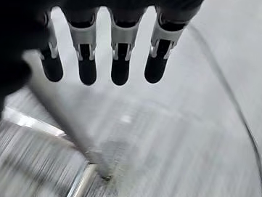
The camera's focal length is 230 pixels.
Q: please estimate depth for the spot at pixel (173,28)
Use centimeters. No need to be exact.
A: Approximately 14 centimeters.
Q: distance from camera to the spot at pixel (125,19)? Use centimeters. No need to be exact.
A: Approximately 15 centimeters.
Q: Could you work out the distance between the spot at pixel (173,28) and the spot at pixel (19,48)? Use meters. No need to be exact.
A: Around 0.09 meters.
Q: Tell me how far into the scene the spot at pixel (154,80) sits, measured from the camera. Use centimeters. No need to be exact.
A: The depth is 20 centimeters.
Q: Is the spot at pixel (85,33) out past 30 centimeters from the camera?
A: No.
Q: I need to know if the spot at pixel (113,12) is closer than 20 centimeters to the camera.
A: Yes.
